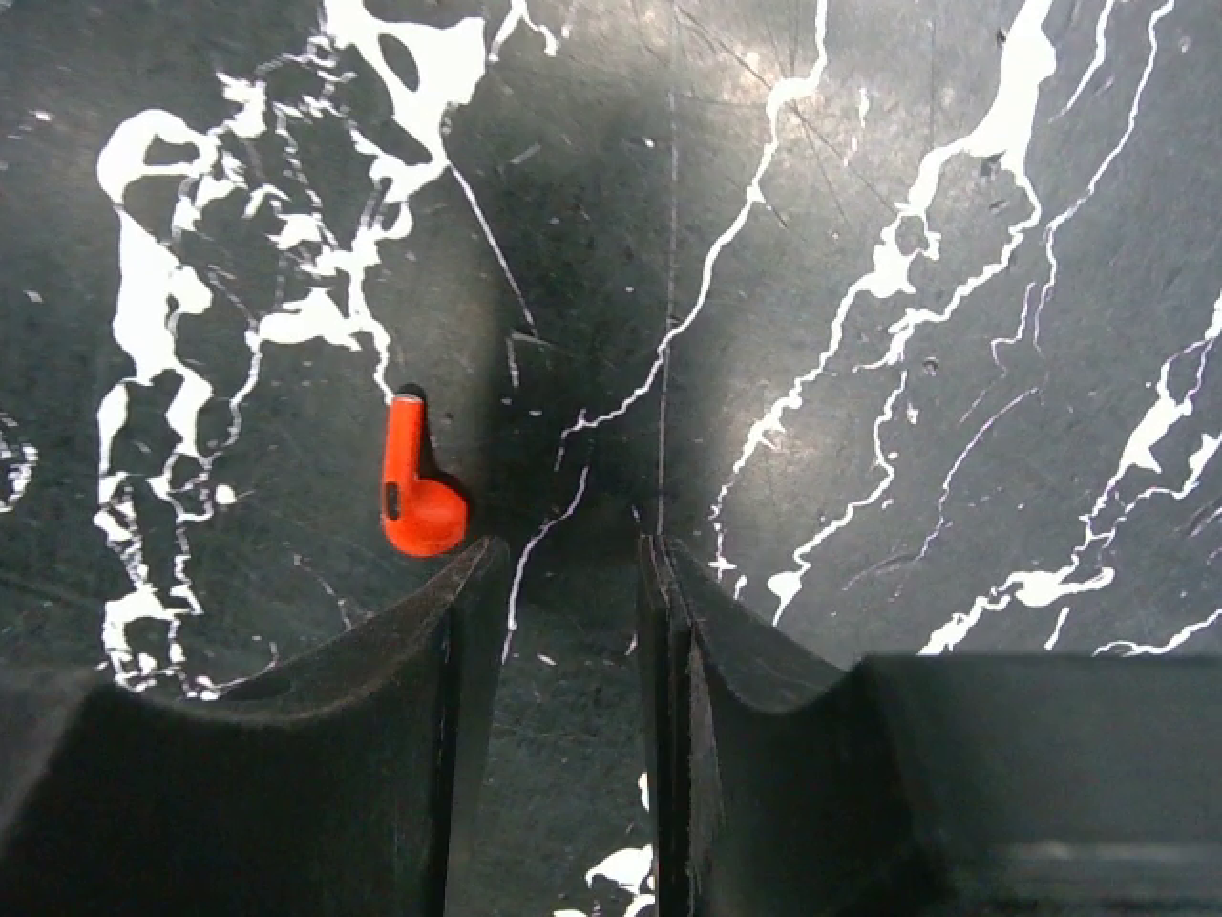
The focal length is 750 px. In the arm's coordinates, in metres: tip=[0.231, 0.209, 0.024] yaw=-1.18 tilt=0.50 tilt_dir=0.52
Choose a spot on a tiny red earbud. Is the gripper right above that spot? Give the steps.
Tiny red earbud: at (422, 511)
Going straight down, the gripper lands at: (577, 522)
Gap right in the image ≈ -0.030 m
Gap up in the image ≈ 0.007 m
Image right, in the arm's axes = (cos(yaw), sin(yaw)) = (cos(-1.18), sin(-1.18)) = (0.381, -0.925)
Image up, in the arm's axes = (-sin(yaw), cos(yaw)) = (0.925, 0.381)
Move = gap right * image right + gap up * image up = -0.030 * (0.381, -0.925) + 0.007 * (0.925, 0.381) = (-0.005, 0.030) m
Target = tip + move = (0.231, 0.209) + (-0.005, 0.030) = (0.226, 0.239) m
Length of the move = sqrt((-0.005)^2 + 0.030^2) = 0.030 m
Lined up (within 0.02 m)? 0.030 >= 0.02, so no
